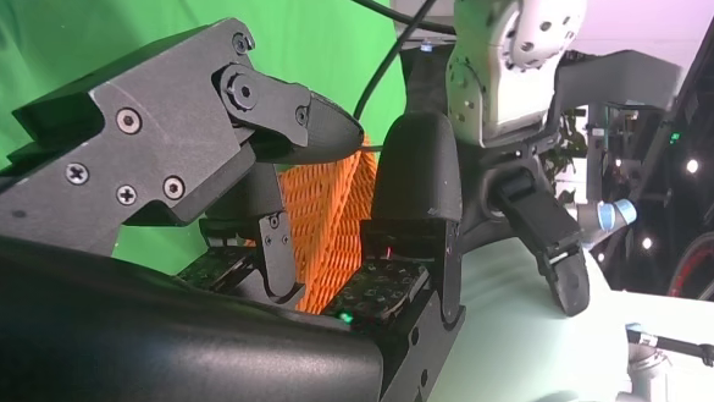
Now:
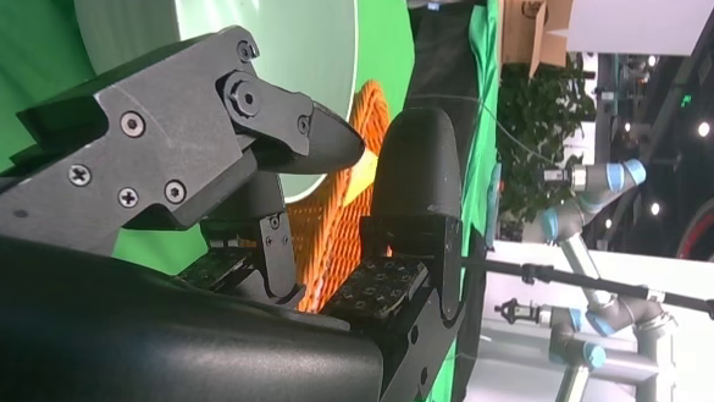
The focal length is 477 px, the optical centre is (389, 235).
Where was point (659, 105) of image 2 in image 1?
[649, 142]
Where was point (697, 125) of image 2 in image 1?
[686, 162]
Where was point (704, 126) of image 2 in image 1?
[693, 163]
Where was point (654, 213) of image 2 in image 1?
[646, 247]
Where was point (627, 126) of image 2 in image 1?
[618, 162]
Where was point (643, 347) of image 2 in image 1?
[638, 387]
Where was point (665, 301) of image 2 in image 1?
[658, 345]
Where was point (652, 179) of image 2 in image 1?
[643, 214]
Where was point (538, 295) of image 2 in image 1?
hidden
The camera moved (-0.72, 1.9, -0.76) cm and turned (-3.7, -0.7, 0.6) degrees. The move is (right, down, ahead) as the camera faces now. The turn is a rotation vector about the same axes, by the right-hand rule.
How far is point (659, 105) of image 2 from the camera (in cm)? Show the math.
In image 1: (649, 142)
Lens distortion: small
Without the rotation = (649, 142) rotated by (3.7, 0.7, -0.6) degrees = (659, 106)
Disparity in y = 106 - 105 = 1 px, too small to triangulate
Estimated depth: about 526.0 cm
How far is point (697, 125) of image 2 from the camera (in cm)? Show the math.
In image 1: (686, 162)
Lens distortion: small
Without the rotation = (686, 162) rotated by (3.7, 0.7, -0.6) degrees = (697, 126)
Disparity in y = 126 - 125 = 1 px, too small to triangulate
Estimated depth: about 515.1 cm
